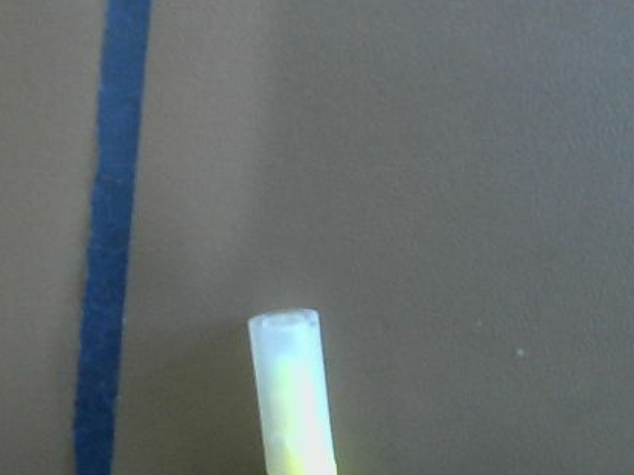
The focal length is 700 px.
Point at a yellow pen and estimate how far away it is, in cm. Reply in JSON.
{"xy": [287, 343], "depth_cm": 16.0}
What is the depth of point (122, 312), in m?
0.165
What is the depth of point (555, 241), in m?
0.161
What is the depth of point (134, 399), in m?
0.167
